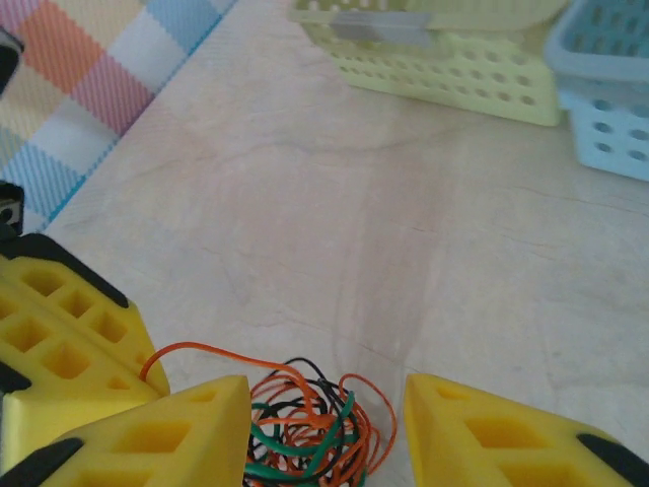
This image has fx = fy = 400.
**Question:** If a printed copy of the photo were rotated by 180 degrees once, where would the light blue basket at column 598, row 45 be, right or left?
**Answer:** Left.

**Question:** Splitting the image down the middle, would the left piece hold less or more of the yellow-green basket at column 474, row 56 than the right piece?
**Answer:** Less.

